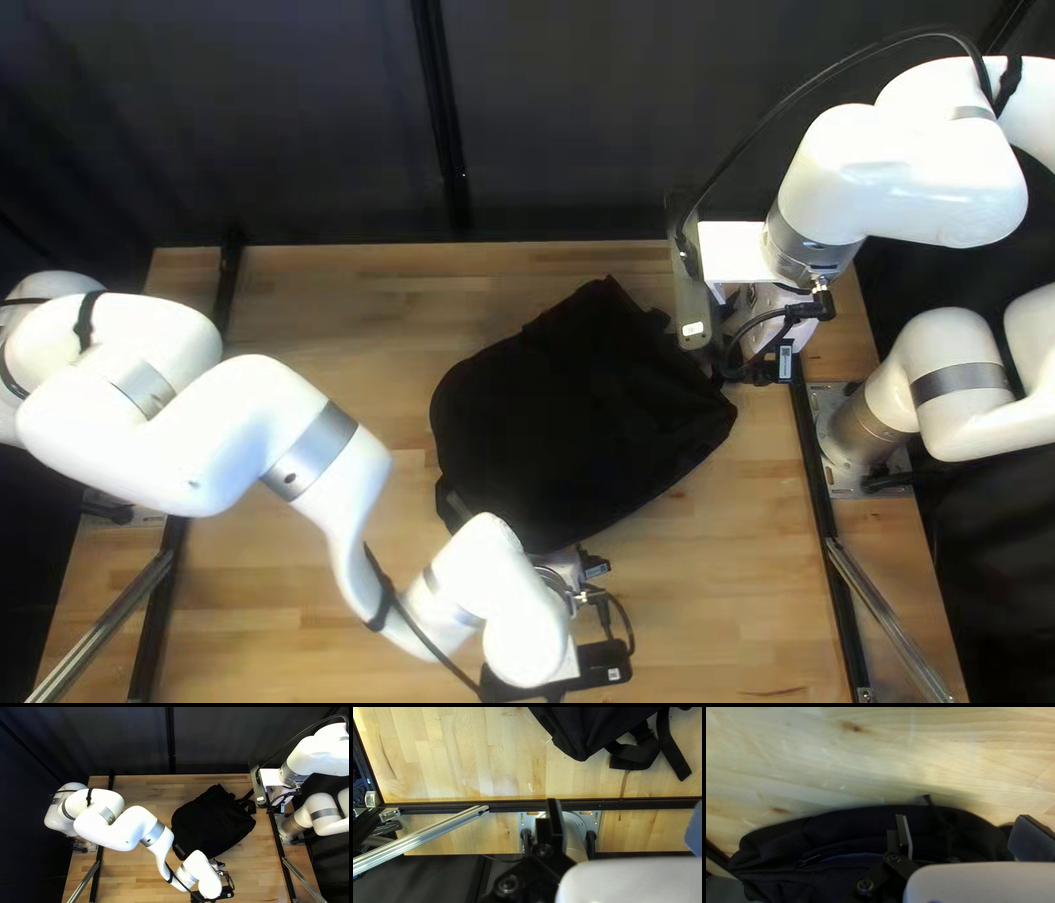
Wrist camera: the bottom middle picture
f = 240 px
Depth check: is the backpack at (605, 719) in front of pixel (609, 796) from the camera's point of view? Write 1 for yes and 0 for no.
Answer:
1
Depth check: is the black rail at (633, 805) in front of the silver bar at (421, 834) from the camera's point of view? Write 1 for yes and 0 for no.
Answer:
0
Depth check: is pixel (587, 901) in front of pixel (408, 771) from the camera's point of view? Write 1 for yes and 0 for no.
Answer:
1
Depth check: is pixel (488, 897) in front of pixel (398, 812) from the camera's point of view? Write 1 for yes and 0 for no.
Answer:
1
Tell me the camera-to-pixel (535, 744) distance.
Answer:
45.8cm
